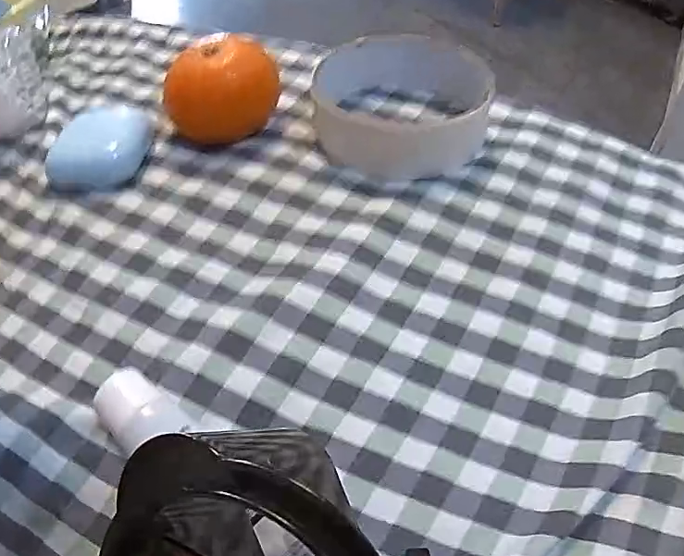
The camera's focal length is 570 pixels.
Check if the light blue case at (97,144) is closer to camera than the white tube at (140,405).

no

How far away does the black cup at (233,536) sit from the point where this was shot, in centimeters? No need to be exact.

10 cm

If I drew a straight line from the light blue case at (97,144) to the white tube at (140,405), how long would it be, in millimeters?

141 mm

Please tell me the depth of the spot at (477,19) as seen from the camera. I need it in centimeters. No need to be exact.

155 cm

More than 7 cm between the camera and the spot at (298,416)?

yes

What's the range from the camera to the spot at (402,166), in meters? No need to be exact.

0.24 m

